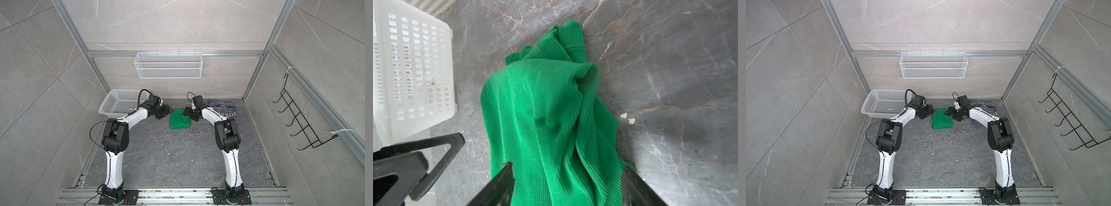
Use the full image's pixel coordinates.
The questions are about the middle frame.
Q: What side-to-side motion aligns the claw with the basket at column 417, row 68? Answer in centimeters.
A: Left 26.8 cm
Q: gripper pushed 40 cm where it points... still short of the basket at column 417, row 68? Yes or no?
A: No
